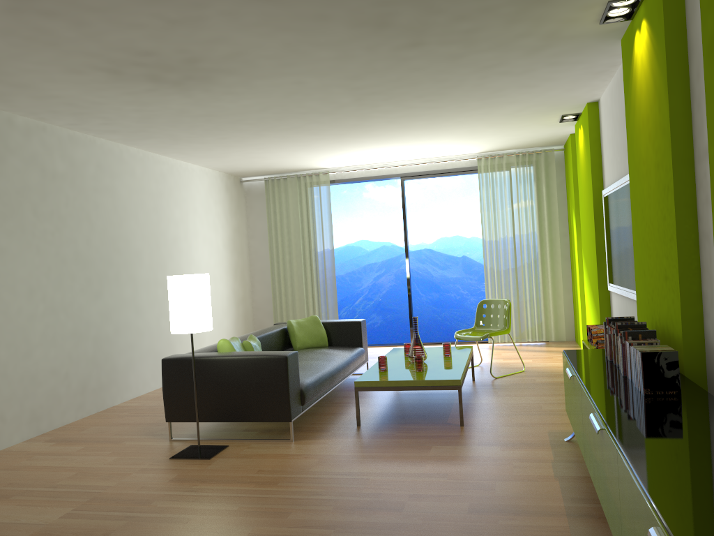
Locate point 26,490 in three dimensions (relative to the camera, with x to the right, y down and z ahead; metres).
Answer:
(-2.01, 1.35, 3.76)

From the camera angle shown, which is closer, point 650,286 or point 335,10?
point 335,10

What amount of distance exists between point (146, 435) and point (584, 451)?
3.34 m

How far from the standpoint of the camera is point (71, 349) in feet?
18.1

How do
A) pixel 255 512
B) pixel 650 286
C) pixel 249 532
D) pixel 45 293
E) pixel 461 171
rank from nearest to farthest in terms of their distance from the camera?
pixel 249 532, pixel 255 512, pixel 650 286, pixel 45 293, pixel 461 171

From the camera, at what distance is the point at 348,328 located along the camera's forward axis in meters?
6.69

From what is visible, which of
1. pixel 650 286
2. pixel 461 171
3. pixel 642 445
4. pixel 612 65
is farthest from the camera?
pixel 461 171

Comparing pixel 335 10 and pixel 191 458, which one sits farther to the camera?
pixel 191 458

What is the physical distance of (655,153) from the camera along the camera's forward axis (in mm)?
3424

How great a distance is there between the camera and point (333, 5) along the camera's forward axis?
130 inches

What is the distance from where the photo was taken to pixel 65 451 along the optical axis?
179 inches

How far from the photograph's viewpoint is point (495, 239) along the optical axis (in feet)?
27.7

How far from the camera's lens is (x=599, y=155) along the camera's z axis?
591 cm

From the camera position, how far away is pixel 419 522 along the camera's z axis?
2946mm

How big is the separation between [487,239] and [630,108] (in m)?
4.53

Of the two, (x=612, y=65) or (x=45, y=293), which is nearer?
(x=612, y=65)

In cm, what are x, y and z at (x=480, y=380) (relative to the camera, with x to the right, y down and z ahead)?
(124, 112, 618)

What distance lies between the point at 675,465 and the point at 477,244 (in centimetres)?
1305

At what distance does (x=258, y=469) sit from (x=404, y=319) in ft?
37.2

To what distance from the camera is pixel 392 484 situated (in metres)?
3.47

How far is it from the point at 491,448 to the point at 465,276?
11.0 m

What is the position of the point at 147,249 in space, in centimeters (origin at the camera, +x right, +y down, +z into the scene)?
(-230, -20, 679)

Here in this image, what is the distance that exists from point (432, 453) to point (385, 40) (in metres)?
2.64
